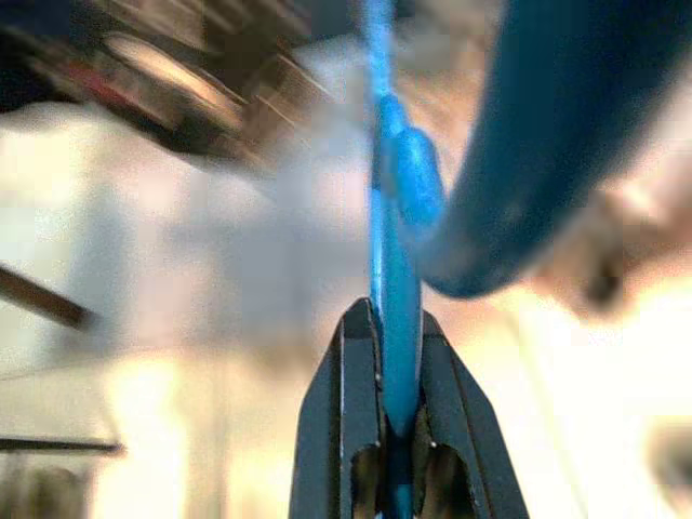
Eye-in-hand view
Prompt: Camera distance of the spot at pixel x=441, y=356? Answer in m.
Response: 0.081 metres

Prompt: Check: the spot at pixel x=589, y=301 nearer than 1.1 metres to camera?
Response: Yes

Prompt: Is it the case that the spot at pixel x=511, y=361 is closer to the camera than the spot at pixel x=416, y=460?
Response: No

Prompt: Please determine how far apart the spot at pixel x=511, y=361 and the spot at pixel x=541, y=347 are. Answer in m.
Response: 0.061 metres

Prompt: The spot at pixel x=572, y=493 vs the spot at pixel x=383, y=280: how much deeper into the scene is the first? Answer in m.
Response: 0.597 metres

Prompt: the depth at the spot at pixel x=541, y=347? Answer in m.
Response: 0.791 metres

Prompt: how far the spot at pixel x=416, y=460 from the spot at pixel x=589, y=301
Answer in m.
Response: 0.863 metres

Prompt: distance the spot at pixel x=383, y=280 and the spot at pixel x=441, y=356
Answer in m.
Response: 0.024 metres

